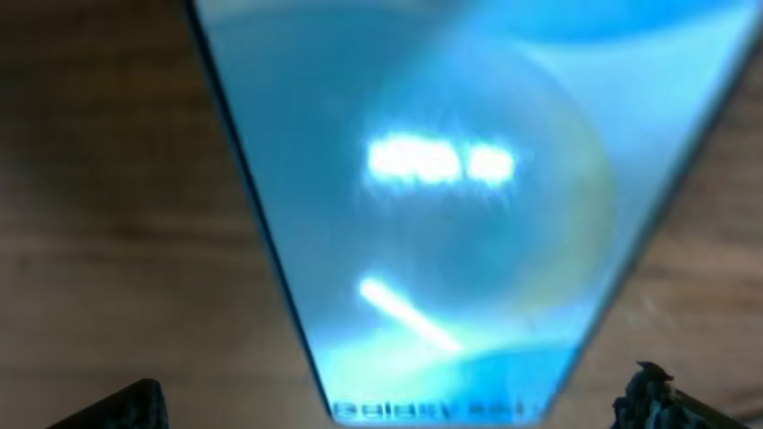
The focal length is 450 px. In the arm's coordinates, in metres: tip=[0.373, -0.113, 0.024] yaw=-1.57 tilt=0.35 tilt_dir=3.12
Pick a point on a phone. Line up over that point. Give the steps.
Phone: at (465, 134)
Where the gripper would land: (380, 305)
Offset right in the picture ~ 0.015 m
Offset up in the picture ~ 0.050 m
Picture right, in the arm's axes = (cos(yaw), sin(yaw)) = (cos(-1.57), sin(-1.57)) = (0.001, -1.000)
Picture up, in the arm's axes = (-sin(yaw), cos(yaw)) = (1.000, 0.001)
Move = offset right * picture right + offset up * picture up = 0.015 * (0.001, -1.000) + 0.050 * (1.000, 0.001) = (0.050, -0.015) m
Target = tip + move = (0.373, -0.113) + (0.050, -0.015) = (0.423, -0.128) m
Distance to move = sqrt(0.050**2 + (-0.015)**2) = 0.052 m
Lined up to begin with (within 0.02 m)? 0.052 >= 0.02, so no
